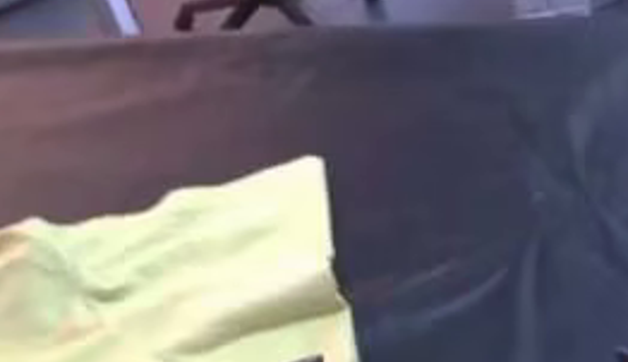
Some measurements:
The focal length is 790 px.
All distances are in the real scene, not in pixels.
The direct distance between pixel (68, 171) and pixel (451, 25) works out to 0.274 m.
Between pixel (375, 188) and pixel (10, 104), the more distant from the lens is pixel (10, 104).
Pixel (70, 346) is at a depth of 0.407 m.
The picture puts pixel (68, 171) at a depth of 0.537 m.
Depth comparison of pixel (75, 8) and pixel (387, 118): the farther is pixel (75, 8).
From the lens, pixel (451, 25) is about 0.553 m away.
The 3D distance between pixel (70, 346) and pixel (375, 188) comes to 0.173 m.
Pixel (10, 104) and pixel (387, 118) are 0.303 m apart.
